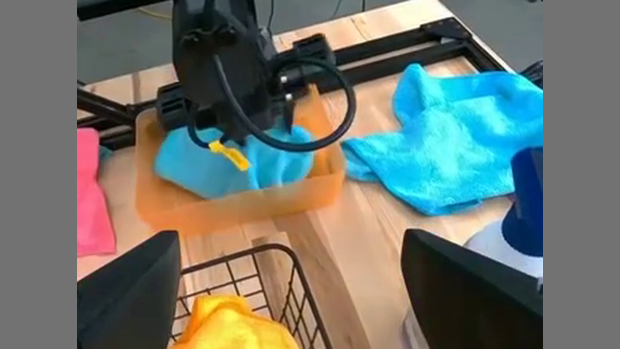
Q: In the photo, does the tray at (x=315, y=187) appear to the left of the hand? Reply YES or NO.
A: NO
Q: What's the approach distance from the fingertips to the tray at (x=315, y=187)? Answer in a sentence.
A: Measured along the approach axis, the fingertips are short of the tray at (x=315, y=187) by 0.378 m.
